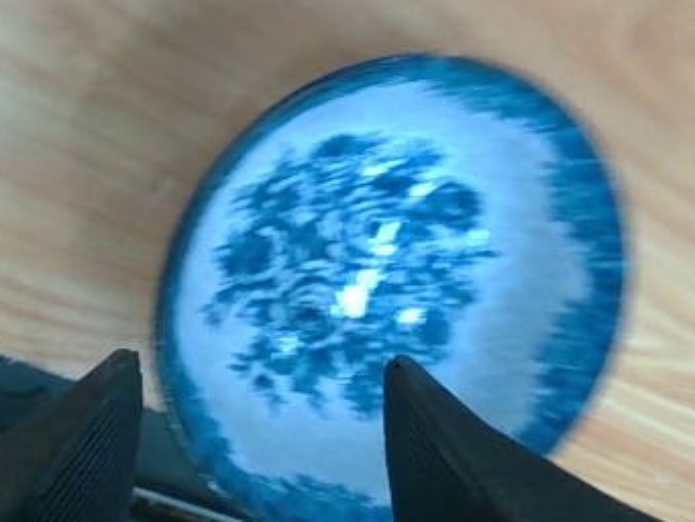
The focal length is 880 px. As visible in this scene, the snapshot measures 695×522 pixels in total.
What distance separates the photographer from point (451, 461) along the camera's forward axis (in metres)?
0.098

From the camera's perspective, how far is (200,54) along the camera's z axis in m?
0.227

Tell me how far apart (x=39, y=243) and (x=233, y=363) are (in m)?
0.060

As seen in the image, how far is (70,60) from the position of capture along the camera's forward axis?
0.706 ft

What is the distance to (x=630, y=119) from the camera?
28.1 cm

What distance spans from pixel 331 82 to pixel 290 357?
72 millimetres

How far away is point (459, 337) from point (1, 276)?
0.402ft

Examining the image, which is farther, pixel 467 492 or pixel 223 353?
pixel 223 353

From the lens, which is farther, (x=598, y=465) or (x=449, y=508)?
(x=598, y=465)

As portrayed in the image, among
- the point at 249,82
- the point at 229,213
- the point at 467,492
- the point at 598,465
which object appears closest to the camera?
the point at 467,492

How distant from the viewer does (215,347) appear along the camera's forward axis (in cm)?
21.7

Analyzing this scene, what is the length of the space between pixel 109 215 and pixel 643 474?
212 mm

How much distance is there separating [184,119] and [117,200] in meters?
0.028

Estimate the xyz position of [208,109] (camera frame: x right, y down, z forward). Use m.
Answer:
(-0.037, -0.040, 0.232)

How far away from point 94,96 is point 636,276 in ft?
0.600

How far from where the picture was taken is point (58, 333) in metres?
0.233

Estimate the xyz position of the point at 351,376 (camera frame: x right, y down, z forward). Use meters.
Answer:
(0.000, 0.031, 0.235)

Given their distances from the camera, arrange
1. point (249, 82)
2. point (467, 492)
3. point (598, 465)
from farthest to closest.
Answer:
point (598, 465) → point (249, 82) → point (467, 492)

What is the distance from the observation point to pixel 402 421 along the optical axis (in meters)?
0.128

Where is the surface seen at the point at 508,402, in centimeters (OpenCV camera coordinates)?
(4.2, 3.7, 23.8)

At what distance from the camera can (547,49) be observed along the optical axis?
0.865 feet

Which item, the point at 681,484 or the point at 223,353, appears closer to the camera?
the point at 223,353

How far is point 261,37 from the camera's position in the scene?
23.1 centimetres
